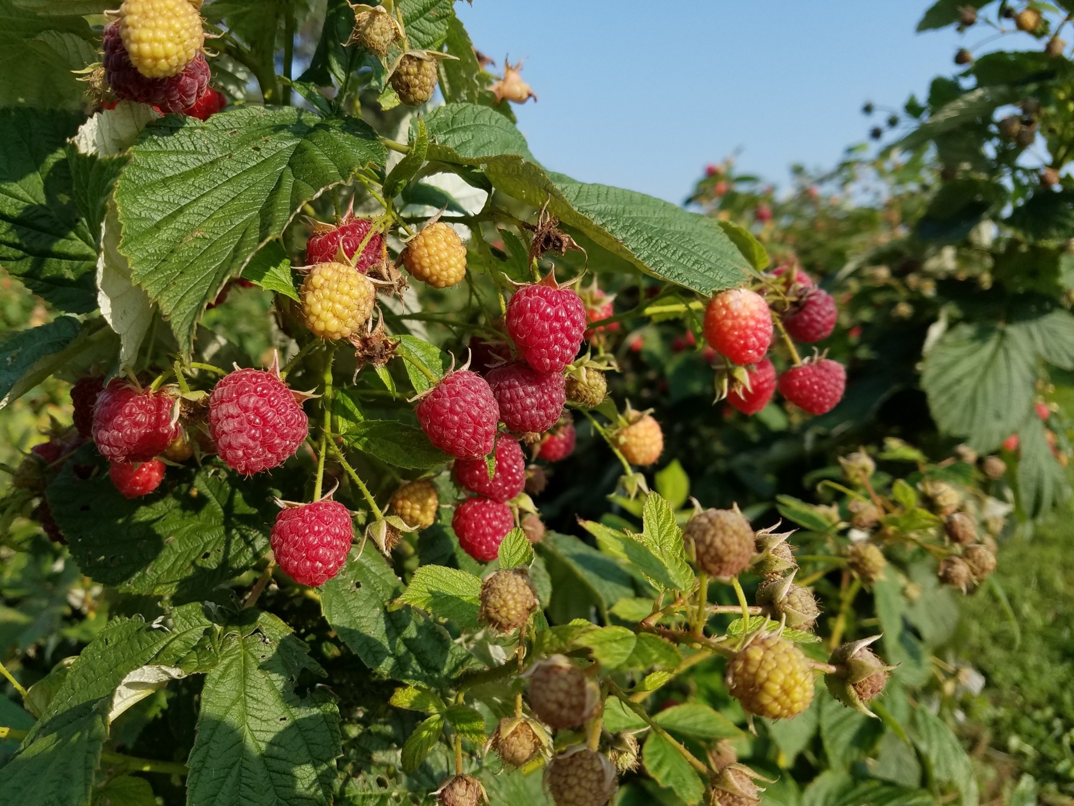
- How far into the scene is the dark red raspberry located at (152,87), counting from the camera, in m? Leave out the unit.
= 0.202
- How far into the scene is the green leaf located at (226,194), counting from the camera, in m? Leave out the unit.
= 0.204
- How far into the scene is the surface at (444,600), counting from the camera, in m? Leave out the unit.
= 0.209
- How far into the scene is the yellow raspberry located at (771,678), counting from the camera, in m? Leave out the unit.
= 0.172
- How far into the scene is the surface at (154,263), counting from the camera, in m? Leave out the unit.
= 0.192
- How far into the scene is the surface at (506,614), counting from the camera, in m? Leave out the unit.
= 0.191
